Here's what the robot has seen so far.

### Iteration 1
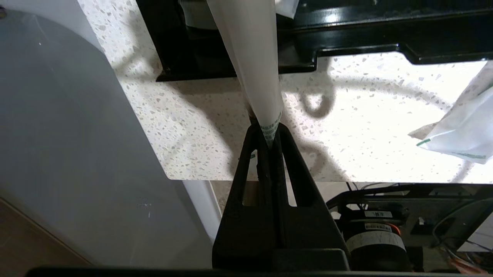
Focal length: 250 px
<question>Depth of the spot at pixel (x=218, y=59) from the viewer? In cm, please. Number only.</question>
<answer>14.2</answer>
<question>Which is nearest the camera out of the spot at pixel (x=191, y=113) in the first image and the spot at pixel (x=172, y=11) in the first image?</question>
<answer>spot at pixel (x=172, y=11) in the first image</answer>
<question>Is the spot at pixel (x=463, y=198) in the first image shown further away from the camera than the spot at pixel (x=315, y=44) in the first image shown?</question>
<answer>Yes</answer>

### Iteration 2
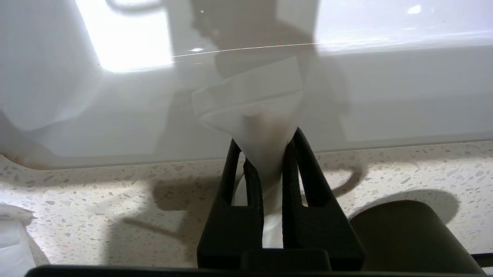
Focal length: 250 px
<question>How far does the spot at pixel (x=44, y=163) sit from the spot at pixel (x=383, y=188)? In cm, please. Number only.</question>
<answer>19.7</answer>
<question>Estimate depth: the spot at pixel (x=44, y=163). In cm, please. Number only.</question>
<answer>14.4</answer>
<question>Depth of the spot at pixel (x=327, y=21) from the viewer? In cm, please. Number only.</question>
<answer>20.1</answer>
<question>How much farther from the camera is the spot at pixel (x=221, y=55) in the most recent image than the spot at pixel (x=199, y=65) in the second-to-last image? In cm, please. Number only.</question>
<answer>7.1</answer>
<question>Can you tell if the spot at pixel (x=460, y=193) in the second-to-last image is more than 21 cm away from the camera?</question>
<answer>Yes</answer>
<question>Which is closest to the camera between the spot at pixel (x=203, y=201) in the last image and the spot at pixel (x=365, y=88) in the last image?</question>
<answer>spot at pixel (x=203, y=201) in the last image</answer>
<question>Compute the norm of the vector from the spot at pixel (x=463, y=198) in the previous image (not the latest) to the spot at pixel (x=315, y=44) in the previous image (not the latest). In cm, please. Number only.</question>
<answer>38.5</answer>
